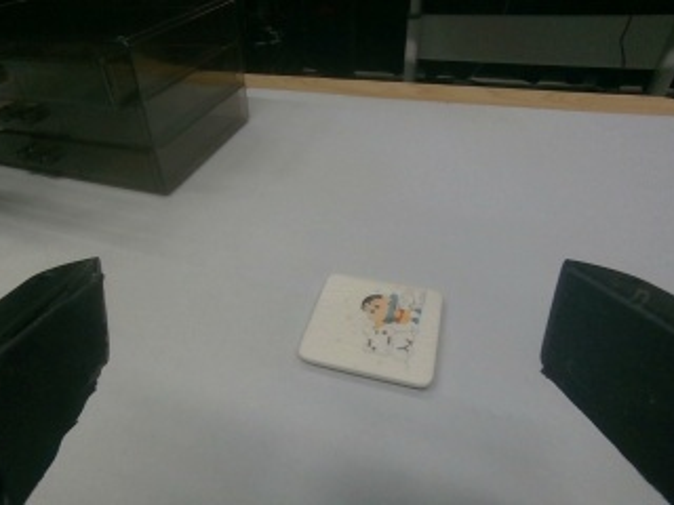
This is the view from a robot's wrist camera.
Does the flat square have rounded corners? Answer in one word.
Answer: Yes
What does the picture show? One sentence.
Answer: A pale square coaster-like item with a cartoon print lies on a light grey surface between two dark gripper fingers, with a dark translucent box at the back left.
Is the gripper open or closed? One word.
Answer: Open
is the tile at (371, 329) thinner than 92 millimetres across
(Y/N)
Answer: Y
